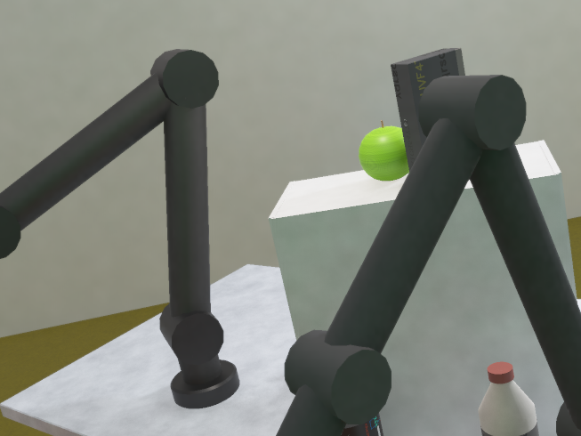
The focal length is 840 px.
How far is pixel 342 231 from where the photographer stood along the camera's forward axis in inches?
43.34

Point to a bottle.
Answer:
(510, 431)

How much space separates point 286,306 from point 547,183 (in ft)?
2.879

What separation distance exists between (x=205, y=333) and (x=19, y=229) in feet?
1.163

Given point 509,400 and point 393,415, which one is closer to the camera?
point 509,400

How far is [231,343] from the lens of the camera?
1696 millimetres

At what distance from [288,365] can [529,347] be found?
0.528m

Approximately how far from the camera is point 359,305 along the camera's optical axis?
0.672 meters

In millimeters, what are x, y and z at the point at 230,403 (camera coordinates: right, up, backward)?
(-103, -320, -1454)

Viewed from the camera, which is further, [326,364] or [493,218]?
[493,218]

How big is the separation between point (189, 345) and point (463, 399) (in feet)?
1.629

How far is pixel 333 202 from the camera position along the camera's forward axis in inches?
44.26

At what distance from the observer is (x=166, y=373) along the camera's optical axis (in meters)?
1.625

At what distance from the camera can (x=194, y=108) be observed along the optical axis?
4.492ft

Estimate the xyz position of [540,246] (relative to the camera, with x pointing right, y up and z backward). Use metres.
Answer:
(0.221, -0.026, -0.746)

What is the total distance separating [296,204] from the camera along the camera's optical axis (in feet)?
3.786

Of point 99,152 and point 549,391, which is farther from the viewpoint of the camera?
point 99,152

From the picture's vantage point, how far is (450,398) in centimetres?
115.1
